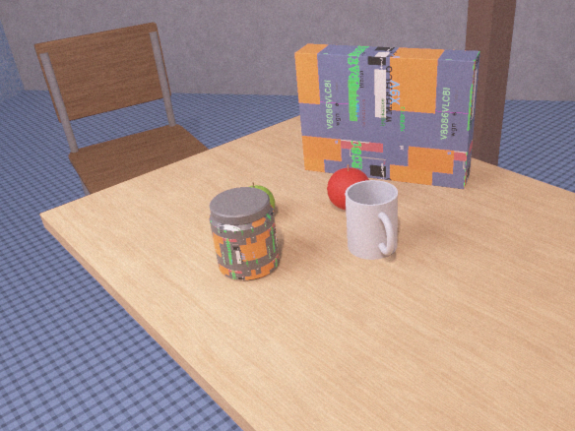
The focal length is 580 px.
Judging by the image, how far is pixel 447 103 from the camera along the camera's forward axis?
35.26 inches

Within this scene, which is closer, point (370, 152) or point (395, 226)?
point (395, 226)

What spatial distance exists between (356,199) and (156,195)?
1.271ft

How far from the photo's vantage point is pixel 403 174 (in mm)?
989

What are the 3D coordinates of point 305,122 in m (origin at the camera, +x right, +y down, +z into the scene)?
(0.032, -0.161, 1.019)

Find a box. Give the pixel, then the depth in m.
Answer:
[388, 111], 0.944 m

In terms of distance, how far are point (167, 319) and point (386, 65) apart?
0.502 meters

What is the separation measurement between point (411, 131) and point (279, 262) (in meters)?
0.317

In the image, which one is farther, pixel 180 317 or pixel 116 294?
pixel 116 294

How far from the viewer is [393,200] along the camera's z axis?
2.542 feet

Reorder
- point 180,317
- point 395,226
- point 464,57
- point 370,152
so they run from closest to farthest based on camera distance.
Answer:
point 180,317, point 395,226, point 464,57, point 370,152

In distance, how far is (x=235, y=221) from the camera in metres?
0.745

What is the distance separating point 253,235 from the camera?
756 mm

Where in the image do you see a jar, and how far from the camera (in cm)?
[244, 233], 75.1 cm

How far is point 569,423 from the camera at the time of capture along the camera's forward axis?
0.545 m

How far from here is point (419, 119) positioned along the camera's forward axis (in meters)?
0.927

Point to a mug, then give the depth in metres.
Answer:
(371, 218), 0.777 metres

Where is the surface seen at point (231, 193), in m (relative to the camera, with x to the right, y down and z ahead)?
(-0.075, -0.030, 0.794)

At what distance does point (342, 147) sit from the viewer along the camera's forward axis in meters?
1.013

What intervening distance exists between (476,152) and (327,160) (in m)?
1.406
